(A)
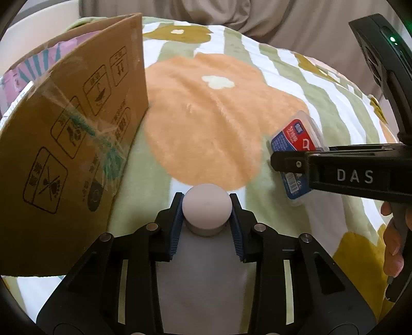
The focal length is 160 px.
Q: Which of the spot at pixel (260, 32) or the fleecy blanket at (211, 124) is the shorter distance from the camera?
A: fleecy blanket at (211, 124)
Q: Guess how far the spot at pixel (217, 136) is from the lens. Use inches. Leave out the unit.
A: 6.2
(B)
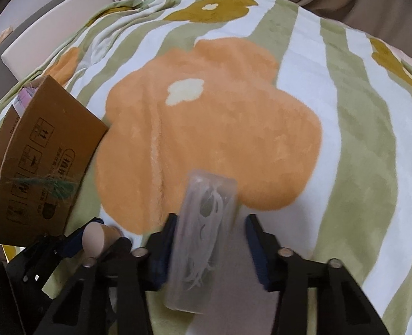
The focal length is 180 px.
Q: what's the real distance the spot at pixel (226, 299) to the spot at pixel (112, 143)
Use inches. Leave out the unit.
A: 7.1
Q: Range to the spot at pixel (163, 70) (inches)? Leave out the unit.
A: 8.1
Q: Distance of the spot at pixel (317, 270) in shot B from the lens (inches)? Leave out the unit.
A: 2.4
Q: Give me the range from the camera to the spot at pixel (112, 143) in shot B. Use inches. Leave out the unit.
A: 6.6
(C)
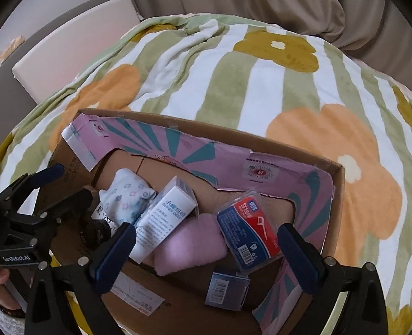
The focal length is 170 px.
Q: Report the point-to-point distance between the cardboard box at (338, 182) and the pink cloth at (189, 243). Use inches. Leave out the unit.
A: 5.4
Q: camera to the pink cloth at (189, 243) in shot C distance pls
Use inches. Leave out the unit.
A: 5.8
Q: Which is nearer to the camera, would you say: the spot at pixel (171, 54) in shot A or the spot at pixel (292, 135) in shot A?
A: spot at pixel (292, 135) in shot A
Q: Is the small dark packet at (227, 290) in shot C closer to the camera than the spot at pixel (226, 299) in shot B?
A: No.
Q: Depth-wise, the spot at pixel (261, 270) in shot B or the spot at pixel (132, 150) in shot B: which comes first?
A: spot at pixel (261, 270) in shot B
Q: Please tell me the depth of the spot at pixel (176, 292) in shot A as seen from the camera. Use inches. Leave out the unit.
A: 2.9
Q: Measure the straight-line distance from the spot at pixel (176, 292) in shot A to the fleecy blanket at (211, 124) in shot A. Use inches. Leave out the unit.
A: 6.1
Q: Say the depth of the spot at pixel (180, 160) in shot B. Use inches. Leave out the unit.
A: 5.4
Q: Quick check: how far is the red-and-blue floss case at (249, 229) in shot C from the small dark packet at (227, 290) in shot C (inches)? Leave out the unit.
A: 2.5
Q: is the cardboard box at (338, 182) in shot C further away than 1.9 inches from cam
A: Yes.
